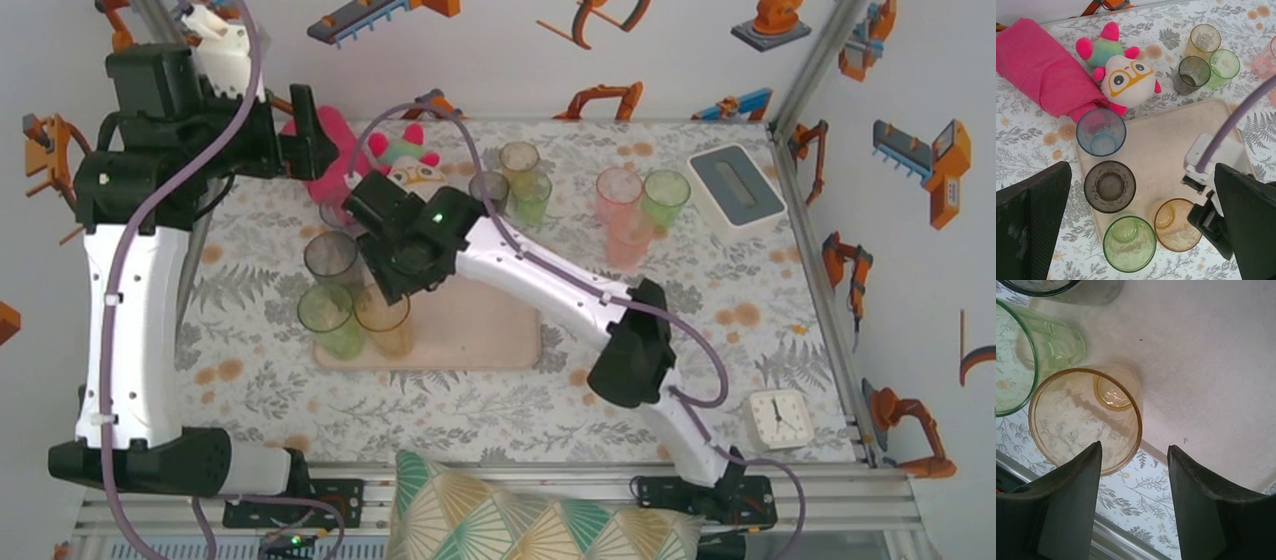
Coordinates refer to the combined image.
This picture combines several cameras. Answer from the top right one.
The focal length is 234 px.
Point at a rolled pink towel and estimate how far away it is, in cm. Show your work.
Position in the image: (1041, 65)
Endpoints: (1028, 97), (1068, 52)
Apparent span = sqrt((1068 - 1028)**2 + (97 - 52)**2) = 60 px
Real span ~ 12.7 cm
Depth = focal length * real span / apparent span = 234 * 12.7 / 60 = 49.5 cm
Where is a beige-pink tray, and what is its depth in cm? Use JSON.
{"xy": [1160, 143], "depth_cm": 54.2}
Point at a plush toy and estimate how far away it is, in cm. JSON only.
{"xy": [1124, 77], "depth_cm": 48.0}
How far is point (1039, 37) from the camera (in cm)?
48.5
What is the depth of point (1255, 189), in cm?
9.5
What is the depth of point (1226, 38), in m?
0.630
